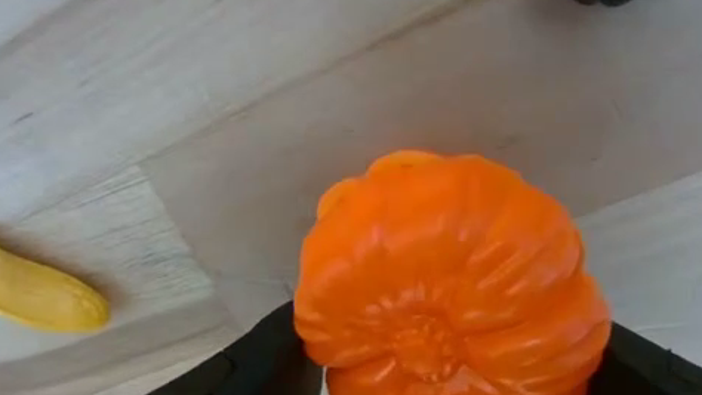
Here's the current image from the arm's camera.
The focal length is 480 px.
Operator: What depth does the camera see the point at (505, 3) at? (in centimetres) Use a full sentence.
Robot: The distance between the lens and the point at (505, 3) is 8.3 cm.
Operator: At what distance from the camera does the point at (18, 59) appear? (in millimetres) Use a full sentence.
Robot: From where the picture was taken, the point at (18, 59) is about 93 mm away.
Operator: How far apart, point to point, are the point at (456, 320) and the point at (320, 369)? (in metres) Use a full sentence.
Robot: A straight line from the point at (456, 320) to the point at (320, 369) would be 0.035 m long.
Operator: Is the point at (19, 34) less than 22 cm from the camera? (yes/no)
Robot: yes
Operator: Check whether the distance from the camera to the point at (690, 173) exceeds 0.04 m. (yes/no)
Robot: yes
